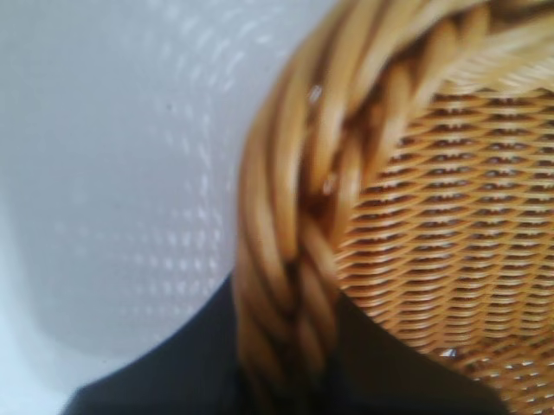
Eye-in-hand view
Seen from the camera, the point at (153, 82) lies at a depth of 13 cm.
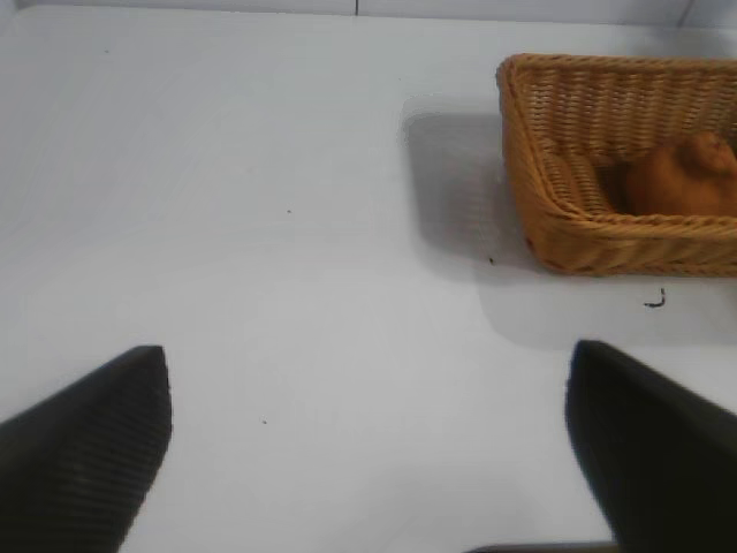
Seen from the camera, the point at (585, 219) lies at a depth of 38 cm.
